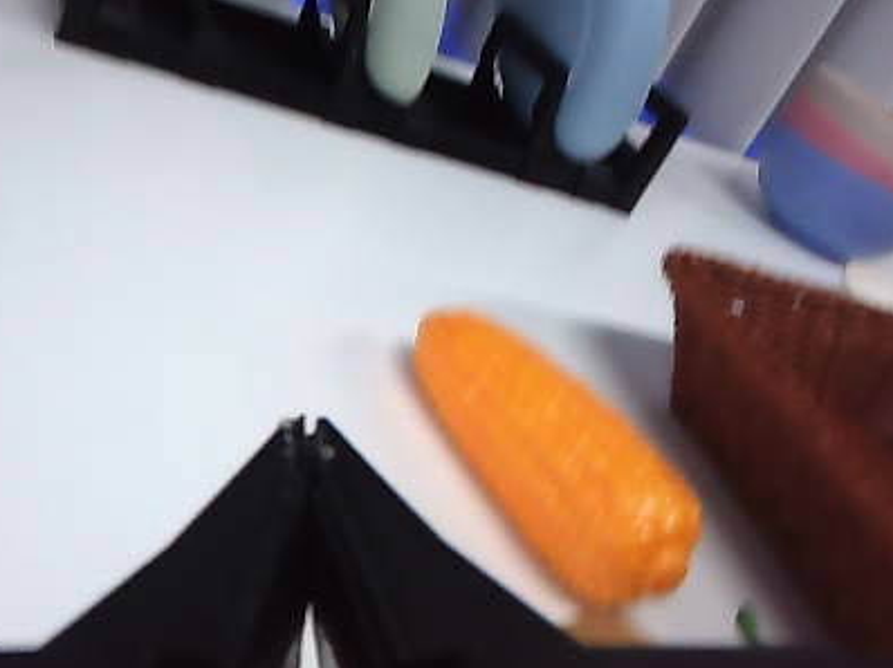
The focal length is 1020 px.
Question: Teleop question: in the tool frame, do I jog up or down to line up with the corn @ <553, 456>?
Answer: down

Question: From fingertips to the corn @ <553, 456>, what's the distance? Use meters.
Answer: 0.226 meters

